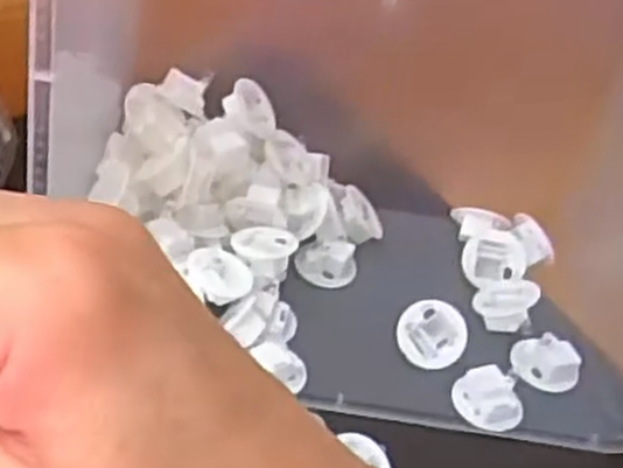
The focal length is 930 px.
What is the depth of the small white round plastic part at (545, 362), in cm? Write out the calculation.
Edge pixels: (510, 362), (582, 362)
Real span ≈ 3.6 cm
Span in pixels = 582 − 510 = 72 px
Depth = focal length × real span / span in pixels = 930 × 3.6 / 72 = 46.5 cm
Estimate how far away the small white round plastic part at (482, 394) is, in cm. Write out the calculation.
Edge pixels: (451, 401), (521, 401)
Real span ≈ 3.3 cm
Span in pixels = 521 − 451 = 70 px
Depth = focal length × real span / span in pixels = 930 × 3.3 / 70 = 43.8 cm
